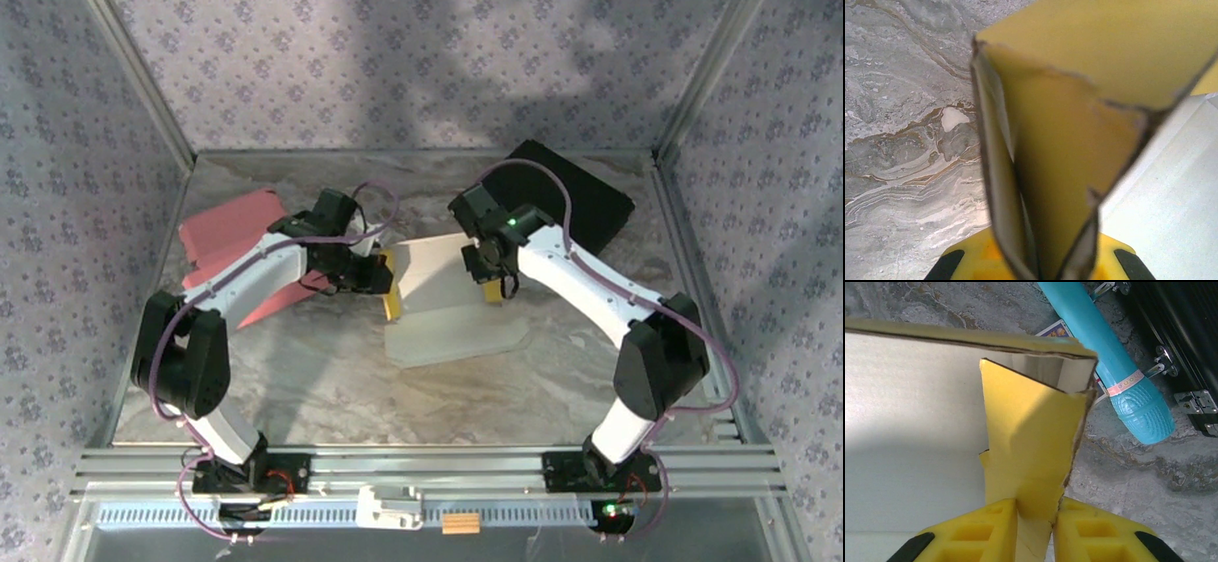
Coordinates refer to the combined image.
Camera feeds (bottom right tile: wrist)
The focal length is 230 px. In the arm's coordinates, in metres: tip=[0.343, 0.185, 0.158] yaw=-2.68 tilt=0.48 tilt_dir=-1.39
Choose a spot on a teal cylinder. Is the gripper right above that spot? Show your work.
Teal cylinder: pixel (1119, 358)
Going straight down, the gripper lands at: (1034, 508)
Offset right in the picture ≈ 0.096 m
Offset up in the picture ≈ 0.095 m
Picture right, in the arm's axes = (cos(yaw), sin(yaw)) = (cos(-2.68), sin(-2.68)) = (-0.895, -0.445)
Picture up, in the arm's axes = (-sin(yaw), cos(yaw)) = (0.445, -0.895)
Move = offset right × picture right + offset up × picture up = 0.096 × (-0.895, -0.445) + 0.095 × (0.445, -0.895) = (-0.044, -0.128) m
Target = tip + move = (0.343, 0.185) + (-0.044, -0.128) = (0.299, 0.057) m
Distance to move = √((-0.044)² + (-0.128)²) = 0.135 m
Lined up (within 0.02 m)? 0.135 ≥ 0.02, so no
